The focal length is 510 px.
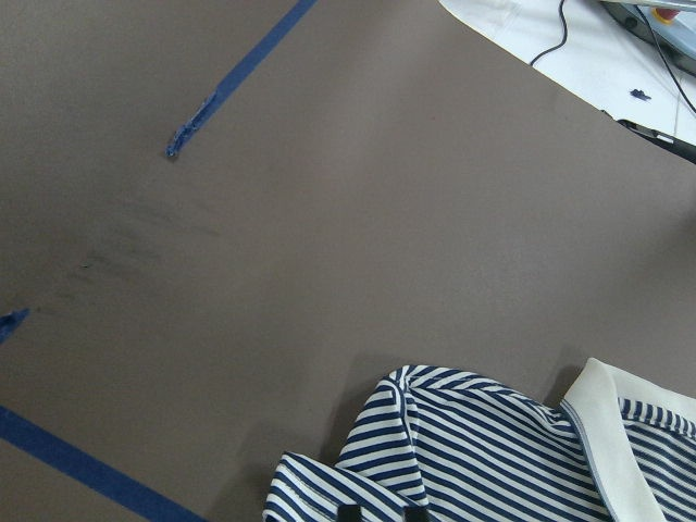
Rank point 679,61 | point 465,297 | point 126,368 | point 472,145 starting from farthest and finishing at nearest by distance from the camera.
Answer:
point 679,61 → point 472,145 → point 465,297 → point 126,368

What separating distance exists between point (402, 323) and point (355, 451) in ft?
0.245

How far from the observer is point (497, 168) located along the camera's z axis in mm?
355

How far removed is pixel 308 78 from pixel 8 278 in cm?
21.0

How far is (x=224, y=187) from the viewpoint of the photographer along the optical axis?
279mm

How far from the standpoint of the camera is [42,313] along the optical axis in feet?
0.732

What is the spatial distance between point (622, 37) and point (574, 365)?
592mm

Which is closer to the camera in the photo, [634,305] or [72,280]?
[72,280]

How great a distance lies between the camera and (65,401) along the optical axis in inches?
8.33

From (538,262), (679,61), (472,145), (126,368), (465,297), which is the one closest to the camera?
(126,368)

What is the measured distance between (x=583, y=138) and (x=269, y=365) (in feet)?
1.020

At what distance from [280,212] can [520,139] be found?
20.0 centimetres

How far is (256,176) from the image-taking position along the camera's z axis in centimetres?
28.8

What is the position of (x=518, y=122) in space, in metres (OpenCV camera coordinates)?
(0.128, -0.107, 0.383)

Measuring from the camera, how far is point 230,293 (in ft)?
0.836

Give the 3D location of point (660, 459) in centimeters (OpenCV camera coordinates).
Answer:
(18.3, 11.4, 29.4)

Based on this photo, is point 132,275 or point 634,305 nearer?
point 132,275

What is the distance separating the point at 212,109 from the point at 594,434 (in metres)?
0.282

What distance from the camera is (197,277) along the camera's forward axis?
25.2 centimetres

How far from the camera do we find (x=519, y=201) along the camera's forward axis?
1.140 feet

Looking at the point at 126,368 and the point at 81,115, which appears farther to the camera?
the point at 81,115

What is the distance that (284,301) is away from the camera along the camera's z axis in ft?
0.859

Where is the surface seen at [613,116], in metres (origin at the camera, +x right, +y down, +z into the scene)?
(0.320, -0.178, 0.610)
